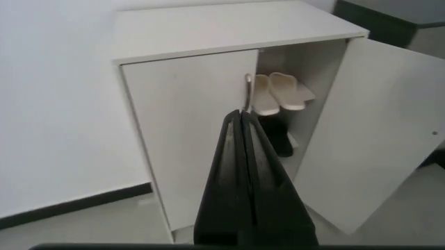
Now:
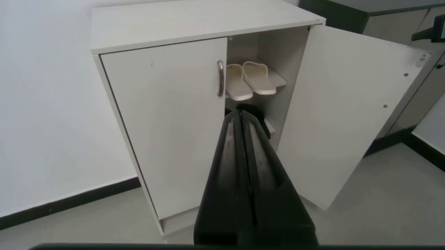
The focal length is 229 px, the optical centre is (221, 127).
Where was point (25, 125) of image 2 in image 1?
[42, 126]
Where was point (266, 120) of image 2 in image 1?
[289, 134]
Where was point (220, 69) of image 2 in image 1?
[248, 83]
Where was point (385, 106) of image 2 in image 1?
[434, 133]
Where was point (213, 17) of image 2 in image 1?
[243, 25]
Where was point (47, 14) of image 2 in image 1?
[69, 16]
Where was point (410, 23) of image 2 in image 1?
out of view
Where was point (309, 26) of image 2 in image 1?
[349, 39]
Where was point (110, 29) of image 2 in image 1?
[132, 35]
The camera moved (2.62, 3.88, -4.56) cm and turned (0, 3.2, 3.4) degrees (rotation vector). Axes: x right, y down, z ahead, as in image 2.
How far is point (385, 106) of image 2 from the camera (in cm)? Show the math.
Same point in image 1: (434, 133)
Lens distortion: small
Without the rotation = (434, 133) rotated by (0, -3.2, -3.4) degrees = (411, 121)
Parallax in x = 411 - 385 = 26 px
Pixels from centre = 411 - 221 = 190 px
Depth = (focal length · move right - pixels from centre · move ahead) / parallax = (229 · 2.62 - 190 · (-4.56)) / 26 = (599.98 - (-866.4)) / 26 = 1466.38 / 26 = 56.4 cm
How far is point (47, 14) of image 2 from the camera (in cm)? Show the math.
Same point in image 1: (69, 16)
Lens distortion: small
Without the rotation = (69, 16) rotated by (0, -3.2, -3.4) degrees = (43, 21)
Parallax in y = 21 - 14 = 7 px, too small to triangulate
Estimated depth ≈ 58.0 cm
